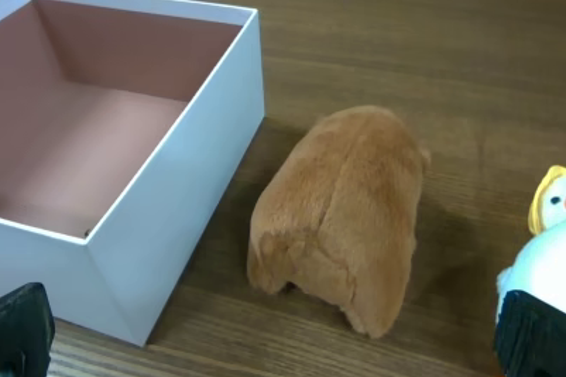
The camera sees the brown plush at <332, 239> at a depth of 7.7 in.
The width across the brown plush at <332, 239> works out to 2.8 in.
